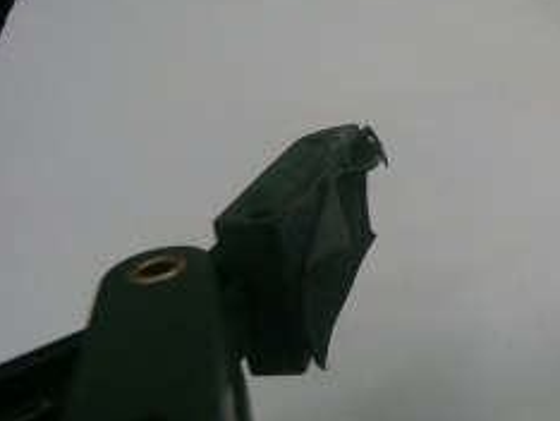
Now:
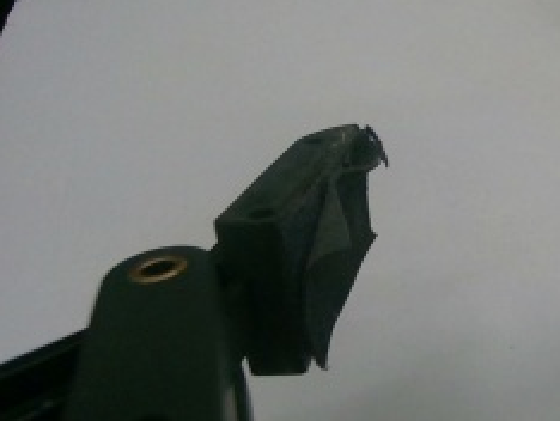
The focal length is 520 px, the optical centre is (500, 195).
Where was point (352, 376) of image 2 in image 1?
[351, 377]
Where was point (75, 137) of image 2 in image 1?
[74, 137]
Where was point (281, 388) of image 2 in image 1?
[280, 388]
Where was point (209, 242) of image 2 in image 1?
[208, 242]
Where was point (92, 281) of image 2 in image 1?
[90, 281]
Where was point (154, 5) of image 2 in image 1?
[153, 5]
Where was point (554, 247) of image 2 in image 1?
[553, 246]
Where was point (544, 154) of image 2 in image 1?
[544, 152]
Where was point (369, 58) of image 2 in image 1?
[369, 57]
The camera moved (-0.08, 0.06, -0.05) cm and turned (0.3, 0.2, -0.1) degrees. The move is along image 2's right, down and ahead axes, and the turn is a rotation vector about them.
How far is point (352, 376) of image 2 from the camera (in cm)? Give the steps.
Same point in image 1: (351, 377)
Lens distortion: small
Corrected for the turn = (351, 377) rotated by (-0.3, -0.2, 0.1) degrees = (348, 380)
Shift in x = 348 - 352 = -4 px, too small to triangulate
Depth by eye ≈ 14.0 cm
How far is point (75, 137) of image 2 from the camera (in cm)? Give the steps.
Same point in image 1: (74, 137)
Lens distortion: too large to triangulate
Depth by eye ≈ 19.1 cm
